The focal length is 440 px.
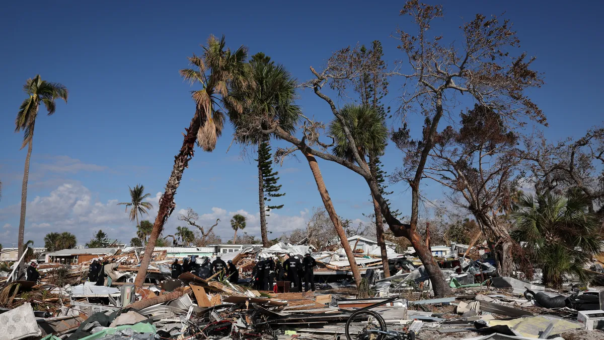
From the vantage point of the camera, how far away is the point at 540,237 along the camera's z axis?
17109 millimetres

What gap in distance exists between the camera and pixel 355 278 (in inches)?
642

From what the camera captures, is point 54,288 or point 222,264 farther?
point 222,264

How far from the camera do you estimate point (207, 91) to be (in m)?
15.6

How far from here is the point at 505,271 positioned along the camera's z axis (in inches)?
704

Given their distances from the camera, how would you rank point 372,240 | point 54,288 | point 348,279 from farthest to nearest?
point 372,240 → point 348,279 → point 54,288

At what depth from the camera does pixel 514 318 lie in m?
10.4

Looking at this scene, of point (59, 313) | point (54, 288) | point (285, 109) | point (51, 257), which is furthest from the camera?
point (51, 257)

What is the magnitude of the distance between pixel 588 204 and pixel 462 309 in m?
9.50

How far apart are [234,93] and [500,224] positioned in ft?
41.3

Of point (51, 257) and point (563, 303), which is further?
point (51, 257)

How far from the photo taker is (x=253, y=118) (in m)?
16.2

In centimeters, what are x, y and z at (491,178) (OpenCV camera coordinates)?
(807, 36, 1855)

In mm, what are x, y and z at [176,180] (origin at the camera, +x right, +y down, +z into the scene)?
(-4343, 348, 15070)

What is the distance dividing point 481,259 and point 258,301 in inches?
589

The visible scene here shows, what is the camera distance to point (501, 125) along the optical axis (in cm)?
1442

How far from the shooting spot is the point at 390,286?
55.0 ft

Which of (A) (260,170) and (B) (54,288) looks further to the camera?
(A) (260,170)

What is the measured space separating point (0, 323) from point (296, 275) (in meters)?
10.4

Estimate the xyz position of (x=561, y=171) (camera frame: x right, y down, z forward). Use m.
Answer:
(14.20, 0.08, 23.80)

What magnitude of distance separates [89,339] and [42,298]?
16.8 ft

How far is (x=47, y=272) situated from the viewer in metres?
21.6

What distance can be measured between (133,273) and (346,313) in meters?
15.8
